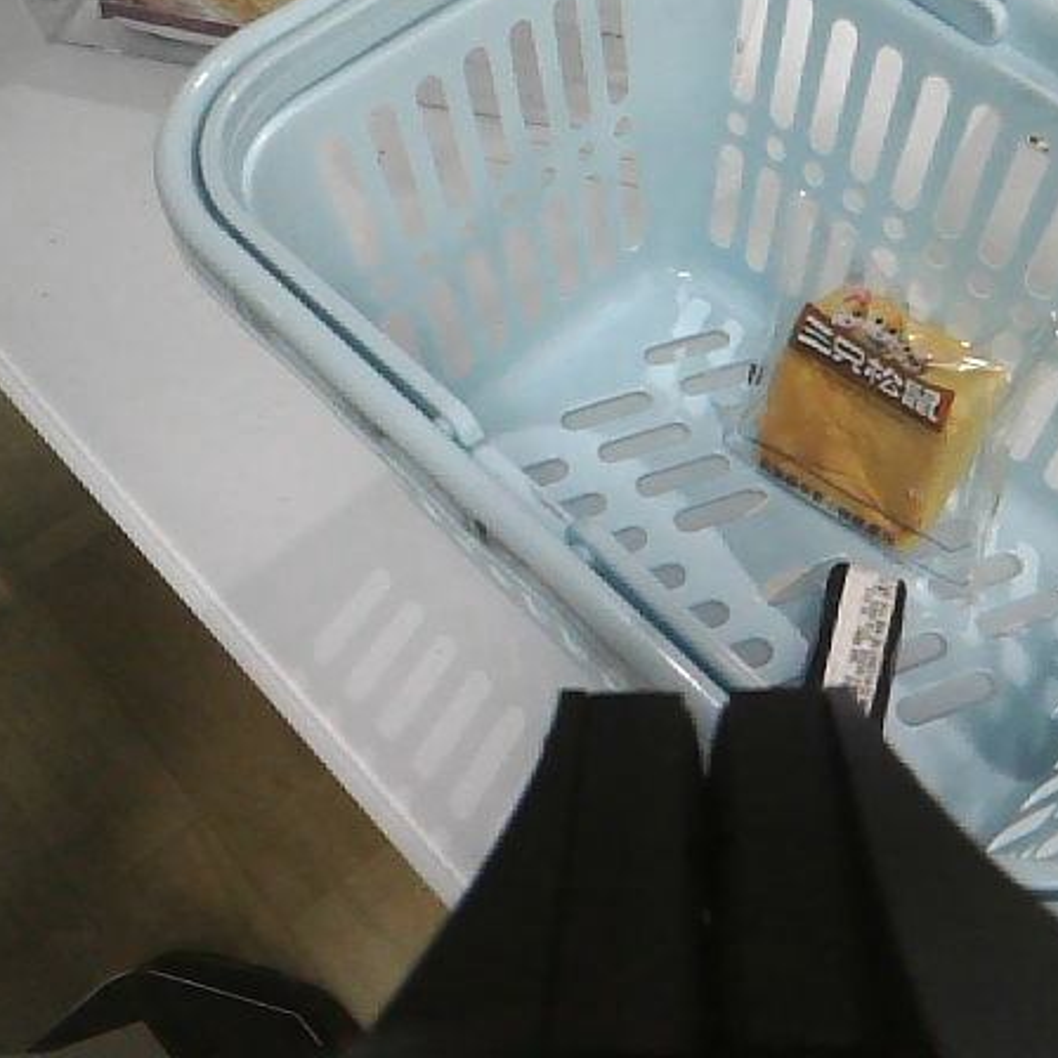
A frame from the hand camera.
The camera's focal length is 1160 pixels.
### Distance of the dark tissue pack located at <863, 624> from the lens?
37.1 centimetres

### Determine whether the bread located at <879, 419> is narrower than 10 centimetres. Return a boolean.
true

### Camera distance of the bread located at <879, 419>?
40.6 centimetres

